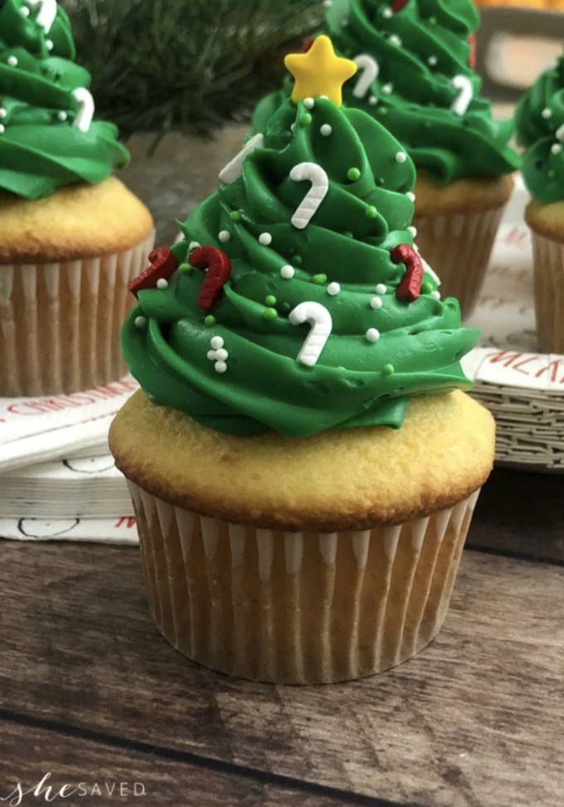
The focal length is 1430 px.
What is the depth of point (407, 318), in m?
0.267
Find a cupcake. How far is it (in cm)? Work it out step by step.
Pixel: (299, 406)
Edges: (294, 680), (324, 37)
Span in pixels = √((324 - 294)² + (680 - 37)²) = 644 px
Real span ≈ 12.0 cm
Depth = focal length · real span / span in pixels = 1430 · 12.0 / 644 = 26.6 cm
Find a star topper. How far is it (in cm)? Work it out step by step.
Pixel: (319, 71)
Edges: (287, 68), (354, 73)
Span in pixels = √((354 - 287)² + (73 - 68)²) = 67 px
Real span ≈ 1.3 cm
Depth = focal length · real span / span in pixels = 1430 · 1.3 / 67 = 27.7 cm
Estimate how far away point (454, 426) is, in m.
0.274
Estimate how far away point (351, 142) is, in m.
0.265
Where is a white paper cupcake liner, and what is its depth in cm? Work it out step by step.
Pixel: (299, 592)
Edges: (147, 587), (448, 594)
Span in pixels = √((448 - 147)² + (594 - 587)²) = 301 px
Real span ≈ 5.8 cm
Depth = focal length · real span / span in pixels = 1430 · 5.8 / 301 = 27.6 cm
